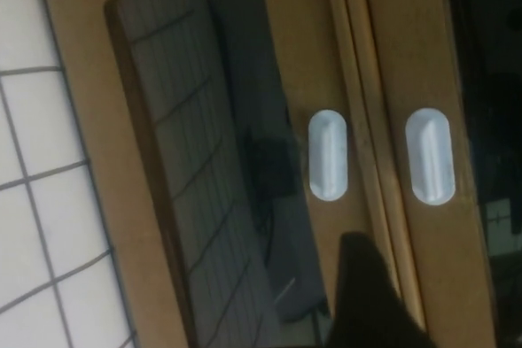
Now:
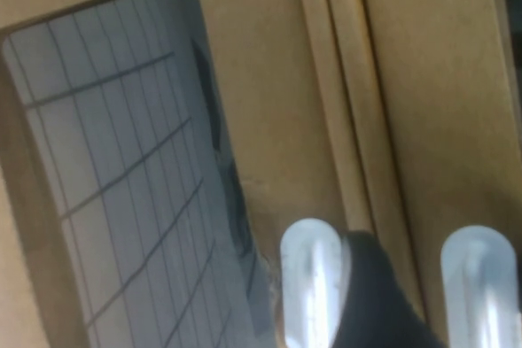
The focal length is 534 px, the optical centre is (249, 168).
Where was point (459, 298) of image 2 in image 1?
[415, 151]
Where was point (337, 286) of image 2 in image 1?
[343, 149]
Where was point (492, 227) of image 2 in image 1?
[435, 108]
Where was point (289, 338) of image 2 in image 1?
[312, 184]
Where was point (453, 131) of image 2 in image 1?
[413, 52]
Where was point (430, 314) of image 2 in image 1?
[398, 165]
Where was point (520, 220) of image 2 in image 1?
[451, 103]
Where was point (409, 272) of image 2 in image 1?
[386, 140]
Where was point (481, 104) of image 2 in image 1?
[429, 34]
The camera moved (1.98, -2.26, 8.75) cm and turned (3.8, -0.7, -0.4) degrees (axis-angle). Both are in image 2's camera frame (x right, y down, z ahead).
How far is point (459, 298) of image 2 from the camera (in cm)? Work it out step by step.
Match in image 1: (415, 151)
Lens distortion: small
With the camera's turn undone = (415, 151) rotated by (-3.8, 0.7, 0.4) degrees = (422, 188)
Parallax in y = 188 - 298 = -110 px
Pixels from centre = 188 - 168 = 20 px
Depth = (focal length * move down - pixels from centre * move ahead) / parallax = (534 * (-2.26) - 20 * 8.75) / (-110) = (-1206.84 - 175) / (-110) = -1381.84 / (-110) = 12.6 cm
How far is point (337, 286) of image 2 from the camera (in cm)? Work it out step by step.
Match in image 1: (343, 149)
Lens distortion: small
With the camera's turn undone = (343, 149) rotated by (-3.8, 0.7, 0.4) degrees = (350, 185)
Parallax in y = 185 - 286 = -101 px
Pixels from centre = 185 - 168 = 17 px
Depth = (focal length * move down - pixels from centre * move ahead) / parallax = (534 * (-2.26) - 17 * 8.75) / (-101) = (-1206.84 - 148.75) / (-101) = -1355.59 / (-101) = 13.4 cm
